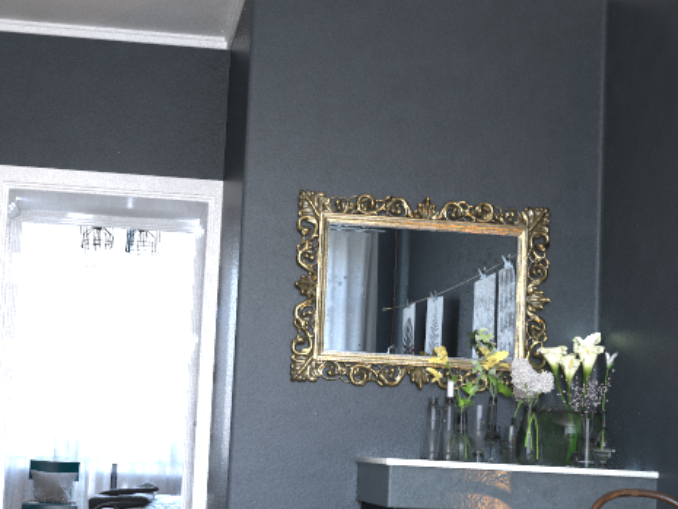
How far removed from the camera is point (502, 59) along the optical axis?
550cm

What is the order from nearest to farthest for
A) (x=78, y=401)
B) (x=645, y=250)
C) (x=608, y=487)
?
(x=608, y=487) < (x=645, y=250) < (x=78, y=401)

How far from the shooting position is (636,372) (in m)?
4.98

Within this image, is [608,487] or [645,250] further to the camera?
[645,250]

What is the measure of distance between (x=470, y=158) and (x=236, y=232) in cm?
101

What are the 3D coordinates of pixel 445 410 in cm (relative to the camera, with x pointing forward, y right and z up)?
(505, 41, -61)

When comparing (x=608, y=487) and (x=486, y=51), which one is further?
(x=486, y=51)

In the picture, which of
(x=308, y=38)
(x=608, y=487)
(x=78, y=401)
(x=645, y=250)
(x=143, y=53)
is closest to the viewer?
(x=608, y=487)

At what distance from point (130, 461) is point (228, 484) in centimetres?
565

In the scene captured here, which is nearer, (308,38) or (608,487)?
(608,487)

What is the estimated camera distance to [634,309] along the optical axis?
505 centimetres

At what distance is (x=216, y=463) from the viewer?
565 centimetres

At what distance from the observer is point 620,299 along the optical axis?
17.1 feet

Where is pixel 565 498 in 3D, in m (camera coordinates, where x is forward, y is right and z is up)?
(4.66, 0.81, -0.87)

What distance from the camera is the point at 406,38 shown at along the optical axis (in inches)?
214

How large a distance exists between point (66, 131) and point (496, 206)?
7.22 feet

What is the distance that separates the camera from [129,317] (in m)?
10.7

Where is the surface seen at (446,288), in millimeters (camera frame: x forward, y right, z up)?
(5292, 436, -138)

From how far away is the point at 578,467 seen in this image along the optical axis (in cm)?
490

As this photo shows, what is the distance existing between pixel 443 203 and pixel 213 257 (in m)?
1.40

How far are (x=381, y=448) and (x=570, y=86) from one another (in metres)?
1.71

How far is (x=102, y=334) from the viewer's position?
34.8 ft

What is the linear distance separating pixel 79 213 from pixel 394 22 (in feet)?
8.15
